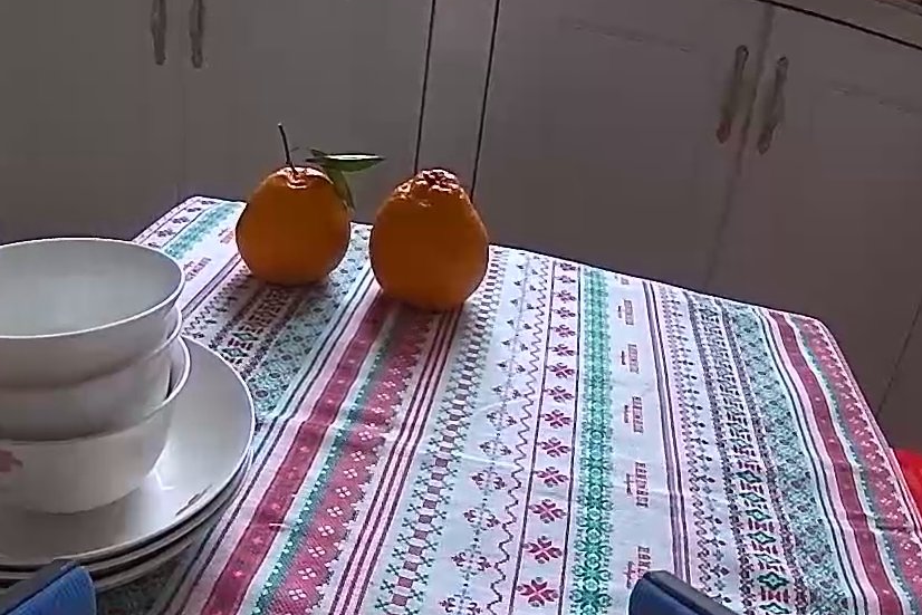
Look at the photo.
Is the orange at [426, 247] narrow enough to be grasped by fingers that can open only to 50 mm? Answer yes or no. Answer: No.
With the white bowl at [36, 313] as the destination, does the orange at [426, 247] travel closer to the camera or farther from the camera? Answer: Closer.
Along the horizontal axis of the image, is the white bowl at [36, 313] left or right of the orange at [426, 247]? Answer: Left.
